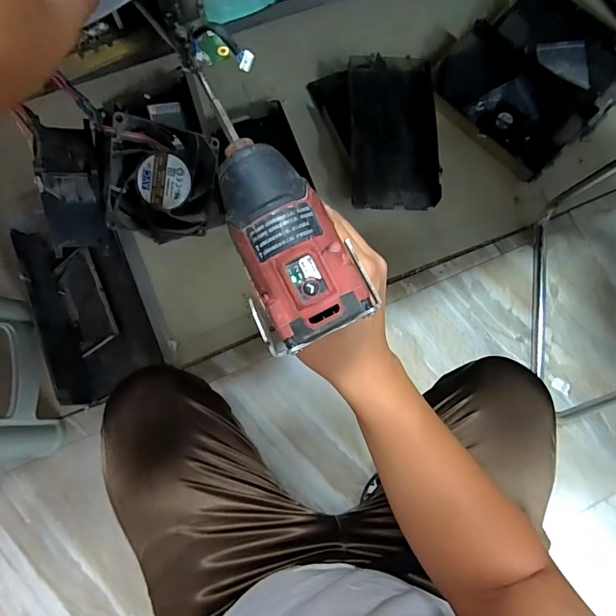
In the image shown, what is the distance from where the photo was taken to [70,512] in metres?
0.862

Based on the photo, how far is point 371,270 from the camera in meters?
0.255

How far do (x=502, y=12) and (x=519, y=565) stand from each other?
51.85 inches

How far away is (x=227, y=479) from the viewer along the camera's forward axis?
533 millimetres

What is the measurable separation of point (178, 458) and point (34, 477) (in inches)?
22.82

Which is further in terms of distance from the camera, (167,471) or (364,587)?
(167,471)

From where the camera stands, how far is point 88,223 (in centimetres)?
31.9

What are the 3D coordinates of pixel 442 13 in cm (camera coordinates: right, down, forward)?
(40.6, -87.9, 121.6)

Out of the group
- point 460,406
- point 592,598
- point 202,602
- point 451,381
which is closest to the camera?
point 202,602

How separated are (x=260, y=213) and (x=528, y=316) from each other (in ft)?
3.107

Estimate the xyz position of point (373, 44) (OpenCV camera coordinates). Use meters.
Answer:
(0.177, -0.710, 1.097)

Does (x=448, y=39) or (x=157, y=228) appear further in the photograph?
(x=448, y=39)

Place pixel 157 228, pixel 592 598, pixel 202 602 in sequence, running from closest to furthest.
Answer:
pixel 157 228, pixel 202 602, pixel 592 598

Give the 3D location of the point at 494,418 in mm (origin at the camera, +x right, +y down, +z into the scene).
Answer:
(247, 147, 522)

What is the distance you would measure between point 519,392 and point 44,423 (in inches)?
35.73

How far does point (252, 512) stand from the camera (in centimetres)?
50.7

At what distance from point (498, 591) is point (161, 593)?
0.391m

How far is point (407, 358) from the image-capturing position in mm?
964

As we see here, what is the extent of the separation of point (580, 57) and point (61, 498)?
5.434ft

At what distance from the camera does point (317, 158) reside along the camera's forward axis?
1.080 meters

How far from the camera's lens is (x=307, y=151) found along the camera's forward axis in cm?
108.5

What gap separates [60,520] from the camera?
860mm

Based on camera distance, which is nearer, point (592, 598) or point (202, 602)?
point (202, 602)
